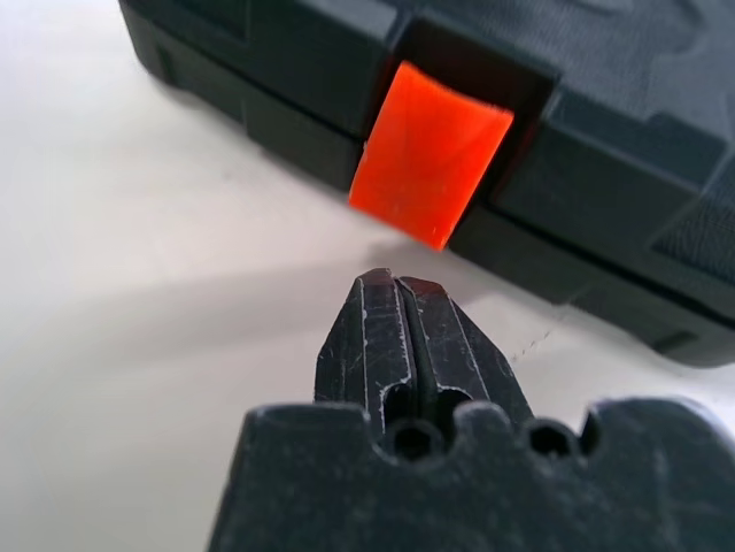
Range to the spot at column 309, row 83?
(A) 11 cm
(B) 21 cm
=> A
How much distance lies between the orange latch at column 431, row 155 and the spot at column 106, row 345, point to point?
(A) 9 cm
(B) 13 cm
=> A
The spot at column 454, row 331 to the spot at column 199, row 219, how far?
(A) 4 cm
(B) 9 cm
(C) 2 cm
(D) 1 cm
=> B
